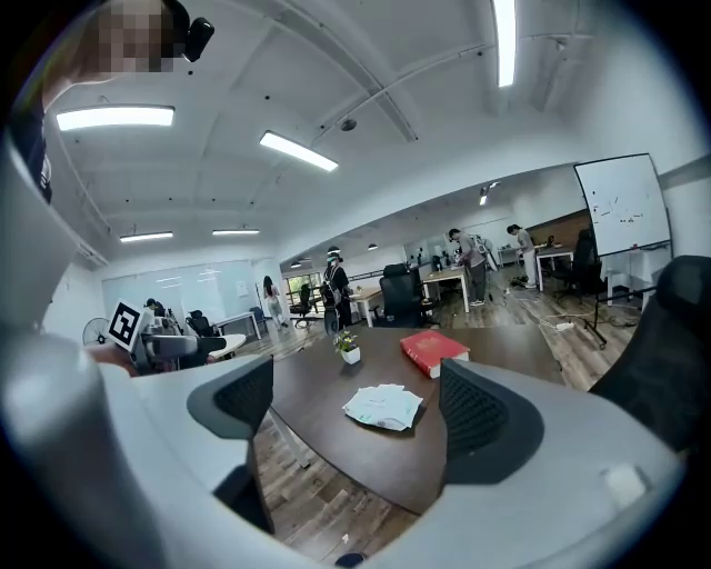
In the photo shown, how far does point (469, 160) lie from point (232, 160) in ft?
14.15

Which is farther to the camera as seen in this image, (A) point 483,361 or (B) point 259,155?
(B) point 259,155

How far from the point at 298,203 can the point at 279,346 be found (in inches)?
161.70

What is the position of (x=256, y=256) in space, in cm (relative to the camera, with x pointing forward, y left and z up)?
(513.2, 335.2, 74.6)

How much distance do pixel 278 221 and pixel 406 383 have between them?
6.34m

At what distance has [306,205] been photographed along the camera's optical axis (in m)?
4.62

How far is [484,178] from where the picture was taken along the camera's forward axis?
2083 millimetres

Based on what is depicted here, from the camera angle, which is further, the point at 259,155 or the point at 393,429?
the point at 259,155

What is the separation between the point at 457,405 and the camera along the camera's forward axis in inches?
2.31

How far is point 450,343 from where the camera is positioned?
595 millimetres

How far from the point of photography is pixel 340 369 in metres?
0.71

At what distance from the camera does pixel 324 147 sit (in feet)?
9.00

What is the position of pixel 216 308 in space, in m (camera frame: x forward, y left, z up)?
(3.957, 4.005, -0.862)

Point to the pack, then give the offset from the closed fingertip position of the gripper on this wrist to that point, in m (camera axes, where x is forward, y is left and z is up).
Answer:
(382, 406), offset (0.277, -0.079, -0.290)

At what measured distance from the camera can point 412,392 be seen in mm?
459

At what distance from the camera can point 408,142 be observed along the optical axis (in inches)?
106.34

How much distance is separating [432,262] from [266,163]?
4.48 m

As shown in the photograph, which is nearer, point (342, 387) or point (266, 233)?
point (342, 387)
